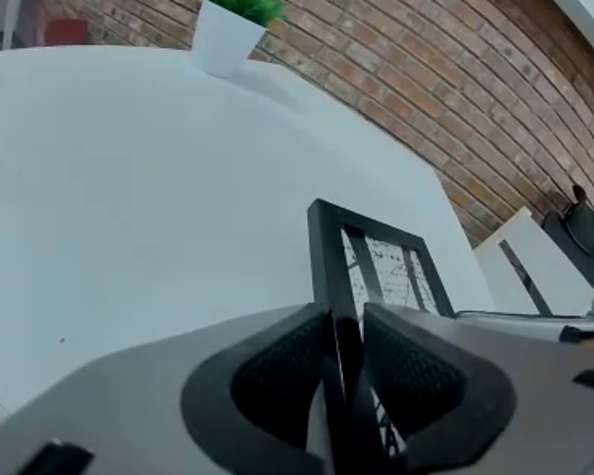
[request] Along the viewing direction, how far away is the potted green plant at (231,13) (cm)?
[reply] 23.7
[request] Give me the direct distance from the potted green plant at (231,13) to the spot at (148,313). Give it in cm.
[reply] 34.7
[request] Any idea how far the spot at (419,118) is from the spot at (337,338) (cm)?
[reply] 73.0
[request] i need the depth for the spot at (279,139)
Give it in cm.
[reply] 28.0
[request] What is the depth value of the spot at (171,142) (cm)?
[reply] 18.6
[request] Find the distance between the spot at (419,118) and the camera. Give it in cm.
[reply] 61.4
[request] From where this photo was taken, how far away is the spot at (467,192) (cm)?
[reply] 69.6
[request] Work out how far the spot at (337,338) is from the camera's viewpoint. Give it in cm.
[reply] 11.9
